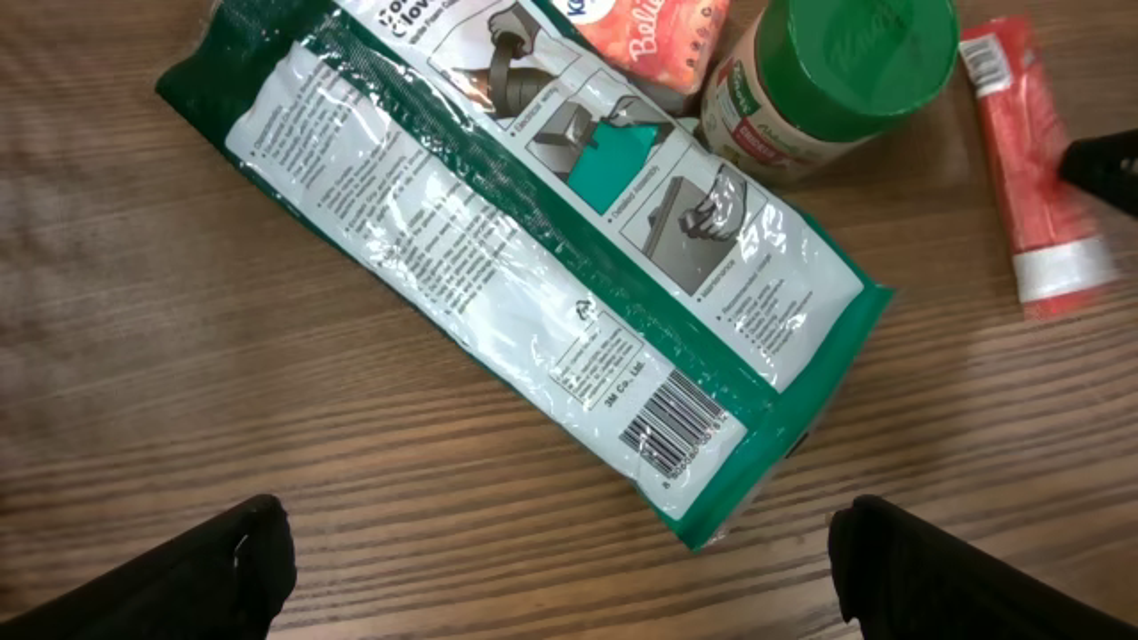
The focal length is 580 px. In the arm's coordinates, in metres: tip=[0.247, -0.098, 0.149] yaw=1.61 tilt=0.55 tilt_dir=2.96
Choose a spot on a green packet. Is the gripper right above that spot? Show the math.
Green packet: at (658, 301)
Going straight down, the gripper lands at: (518, 425)
Offset right in the picture ≈ 0.051 m
Offset up in the picture ≈ 0.052 m
Picture right, in the arm's axes = (cos(yaw), sin(yaw)) = (cos(1.61), sin(1.61)) = (-0.039, 0.999)
Picture up, in the arm's axes = (-sin(yaw), cos(yaw)) = (-0.999, -0.039)
Move = offset right * picture right + offset up * picture up = 0.051 * (-0.039, 0.999) + 0.052 * (-0.999, -0.039) = (-0.054, 0.049) m
Goal = tip + move = (0.247, -0.098) + (-0.054, 0.049) = (0.193, -0.049) m
Distance to move = sqrt((-0.054)^2 + 0.049^2) = 0.073 m
Lined up (within 0.02 m)? 0.073 >= 0.02, so no
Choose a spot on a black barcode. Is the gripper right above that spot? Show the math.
Black barcode: at (673, 427)
Going straight down, the gripper lands at: (518, 425)
Offset right in the picture ≈ 0.060 m
Offset up in the picture ≈ 0.003 m
Picture right, in the arm's axes = (cos(yaw), sin(yaw)) = (cos(1.61), sin(1.61)) = (-0.039, 0.999)
Picture up, in the arm's axes = (-sin(yaw), cos(yaw)) = (-0.999, -0.039)
Move = offset right * picture right + offset up * picture up = 0.060 * (-0.039, 0.999) + 0.003 * (-0.999, -0.039) = (-0.005, 0.060) m
Goal = tip + move = (0.247, -0.098) + (-0.005, 0.060) = (0.242, -0.038) m
Distance to move = sqrt((-0.005)^2 + 0.060^2) = 0.060 m
Lined up (within 0.02 m)? 0.060 >= 0.02, so no
